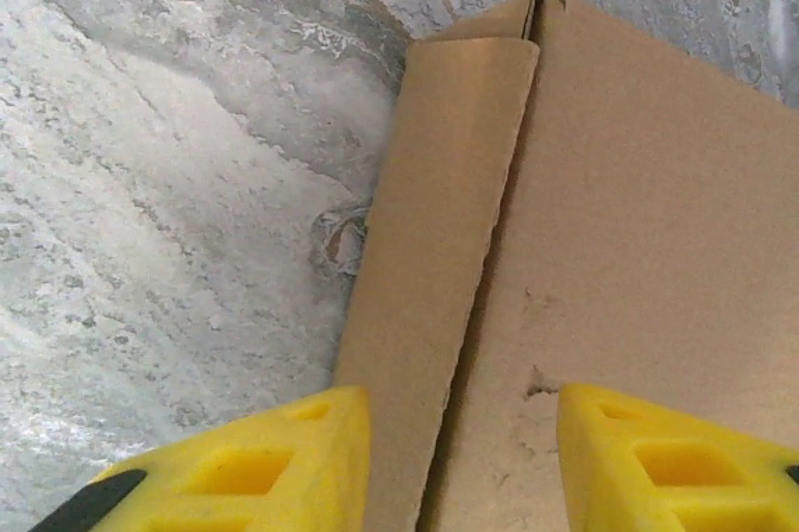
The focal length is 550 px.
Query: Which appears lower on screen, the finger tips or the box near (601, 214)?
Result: the finger tips
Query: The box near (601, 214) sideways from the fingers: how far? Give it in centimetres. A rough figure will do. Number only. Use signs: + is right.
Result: +3
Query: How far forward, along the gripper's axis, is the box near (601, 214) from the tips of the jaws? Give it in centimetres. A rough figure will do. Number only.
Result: 4
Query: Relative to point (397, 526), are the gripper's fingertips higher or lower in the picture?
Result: higher
